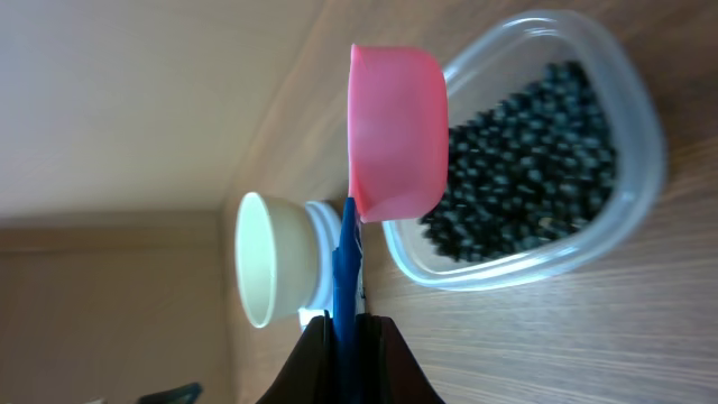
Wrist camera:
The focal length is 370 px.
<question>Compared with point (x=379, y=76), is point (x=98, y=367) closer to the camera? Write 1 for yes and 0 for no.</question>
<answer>0</answer>
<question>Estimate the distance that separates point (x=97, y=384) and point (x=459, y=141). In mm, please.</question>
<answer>1129</answer>
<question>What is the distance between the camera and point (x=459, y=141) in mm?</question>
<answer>242</answer>
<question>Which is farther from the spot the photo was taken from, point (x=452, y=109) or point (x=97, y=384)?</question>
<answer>point (x=97, y=384)</answer>
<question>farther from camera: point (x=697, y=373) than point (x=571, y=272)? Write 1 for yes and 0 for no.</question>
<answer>0</answer>
